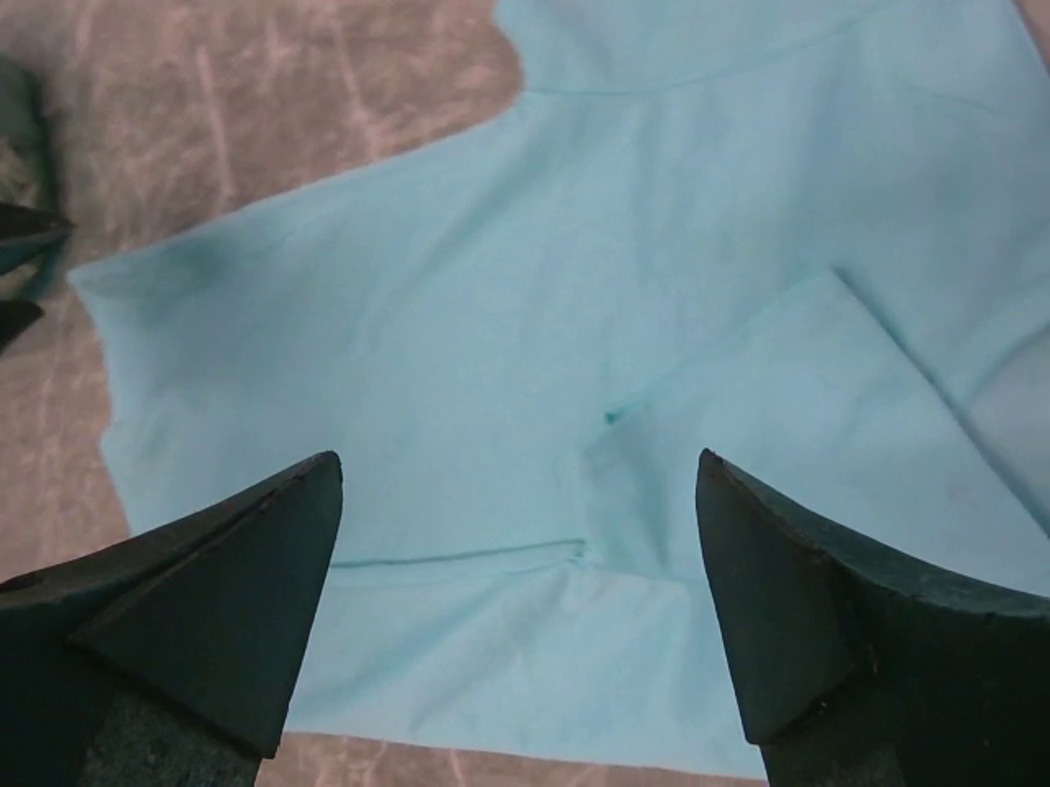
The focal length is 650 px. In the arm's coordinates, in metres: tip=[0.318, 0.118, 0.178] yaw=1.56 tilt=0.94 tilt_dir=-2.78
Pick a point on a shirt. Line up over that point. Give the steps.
Shirt: at (624, 294)
Where the gripper would land: (689, 422)
Gap right in the image ≈ -0.031 m
Gap up in the image ≈ 0.060 m
Image right, in the arm's axes = (cos(yaw), sin(yaw)) = (cos(1.56), sin(1.56)) = (0.011, 1.000)
Image up, in the arm's axes = (-sin(yaw), cos(yaw)) = (-1.000, 0.011)
Move = gap right * image right + gap up * image up = -0.031 * (0.011, 1.000) + 0.060 * (-1.000, 0.011) = (-0.060, -0.030) m
Target = tip + move = (0.318, 0.118) + (-0.060, -0.030) = (0.258, 0.088) m
Distance to move = sqrt((-0.060)^2 + (-0.030)^2) = 0.067 m
Lined up to begin with (within 0.02 m)? 0.067 >= 0.02, so no
